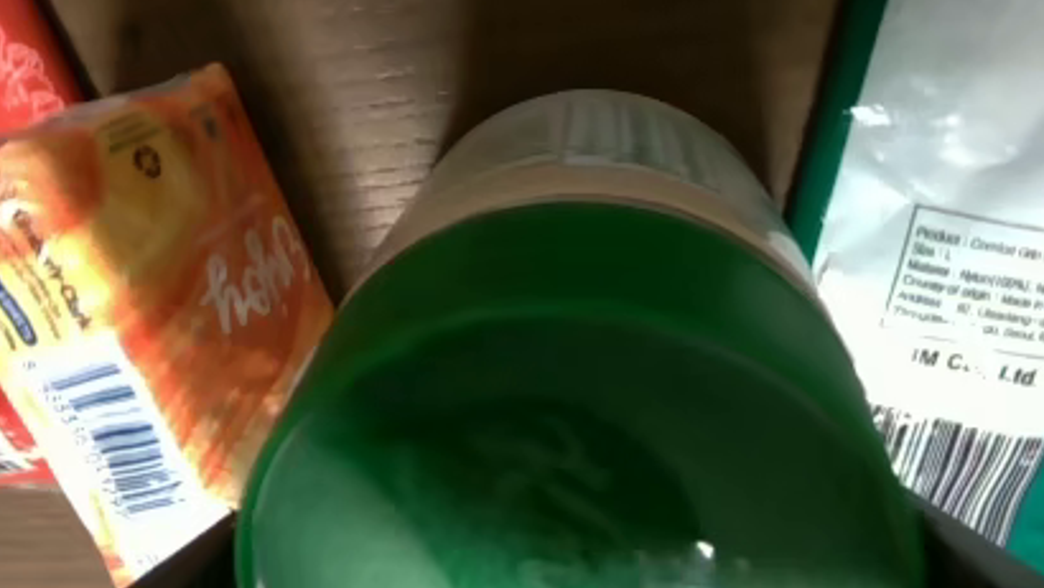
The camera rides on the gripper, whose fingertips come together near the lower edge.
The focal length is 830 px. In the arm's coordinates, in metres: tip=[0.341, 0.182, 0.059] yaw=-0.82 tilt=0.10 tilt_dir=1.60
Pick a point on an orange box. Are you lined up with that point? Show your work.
Orange box: at (103, 232)
Spot straight below the gripper: (547, 574)
Gap right in the image ≈ -0.060 m
Gap up in the image ≈ 0.033 m
Image right, in the arm's axes = (cos(yaw), sin(yaw)) = (cos(-0.82), sin(-0.82)) = (0.682, -0.731)
Image up, in the arm's axes = (-sin(yaw), cos(yaw)) = (0.731, 0.682)
Move = gap right × image right + gap up × image up = -0.060 × (0.682, -0.731) + 0.033 × (0.731, 0.682) = (-0.017, 0.066) m
New position = tip + move = (0.341, 0.182) + (-0.017, 0.066) = (0.324, 0.248) m
Length of the move = √((-0.017)² + 0.066²) = 0.068 m
Lined up (within 0.02 m)? 0.068 ≥ 0.02, so no
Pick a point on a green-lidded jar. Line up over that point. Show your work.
Green-lidded jar: at (584, 530)
Spot straight below the gripper: (547, 574)
Gap right in the image ≈ 0.004 m
Gap up in the image ≈ 0.018 m
Image right, in the arm's axes = (cos(yaw), sin(yaw)) = (cos(-0.82), sin(-0.82)) = (0.682, -0.731)
Image up, in the arm's axes = (-sin(yaw), cos(yaw)) = (0.731, 0.682)
Move = gap right × image right + gap up × image up = 0.004 × (0.682, -0.731) + 0.018 × (0.731, 0.682) = (0.016, 0.009) m
New position = tip + move = (0.341, 0.182) + (0.016, 0.009) = (0.357, 0.191) m
Length of the move = √(0.016² + 0.009²) = 0.018 m
Lined up to begin with (within 0.02 m)? 0.018 < 0.02, so yes
